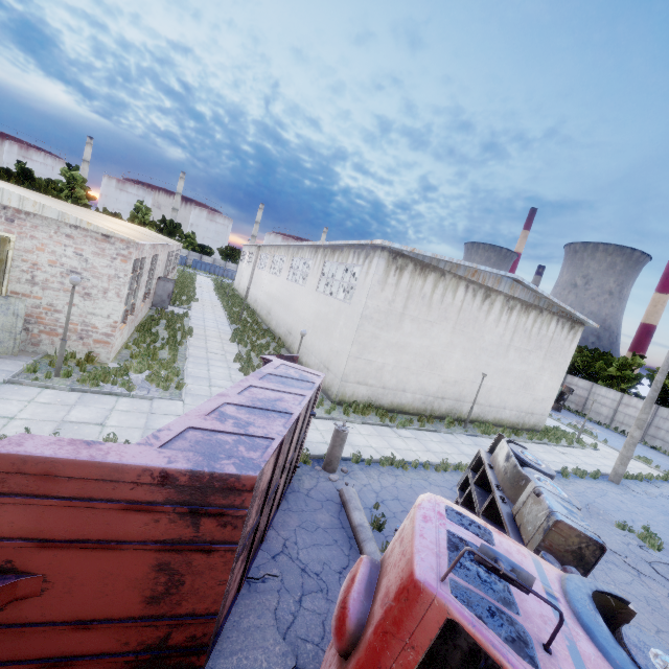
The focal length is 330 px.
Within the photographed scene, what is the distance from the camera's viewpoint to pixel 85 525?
11.8 feet

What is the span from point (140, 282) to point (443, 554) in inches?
718

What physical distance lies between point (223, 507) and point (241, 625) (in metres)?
2.87

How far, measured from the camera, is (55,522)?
3498mm

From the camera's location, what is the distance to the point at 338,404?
54.5ft

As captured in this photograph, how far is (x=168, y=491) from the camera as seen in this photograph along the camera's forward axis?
12.4 ft

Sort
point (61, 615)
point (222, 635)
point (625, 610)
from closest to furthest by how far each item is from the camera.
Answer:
1. point (61, 615)
2. point (625, 610)
3. point (222, 635)

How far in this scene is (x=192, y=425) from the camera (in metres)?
4.66

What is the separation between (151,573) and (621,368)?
44534 mm

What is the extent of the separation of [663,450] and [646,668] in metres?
38.0

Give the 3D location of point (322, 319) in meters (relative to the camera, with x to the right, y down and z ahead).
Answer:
(-0.72, -0.91, 20.02)

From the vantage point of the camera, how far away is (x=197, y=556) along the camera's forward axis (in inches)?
159

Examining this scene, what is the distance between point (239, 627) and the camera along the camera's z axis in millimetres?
5270

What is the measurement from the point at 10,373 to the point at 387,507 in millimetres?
12379

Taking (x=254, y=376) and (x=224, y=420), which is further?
(x=254, y=376)

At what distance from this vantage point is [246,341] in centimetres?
2225

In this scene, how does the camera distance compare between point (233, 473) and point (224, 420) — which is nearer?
point (233, 473)

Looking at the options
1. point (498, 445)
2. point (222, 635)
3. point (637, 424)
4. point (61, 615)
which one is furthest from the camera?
point (637, 424)

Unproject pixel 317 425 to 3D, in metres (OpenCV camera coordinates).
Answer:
(-0.70, 3.71, 13.58)

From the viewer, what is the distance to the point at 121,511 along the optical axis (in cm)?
366

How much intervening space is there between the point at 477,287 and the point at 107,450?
18.1 meters

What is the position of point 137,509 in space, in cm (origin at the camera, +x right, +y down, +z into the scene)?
(-217, 193, 368)
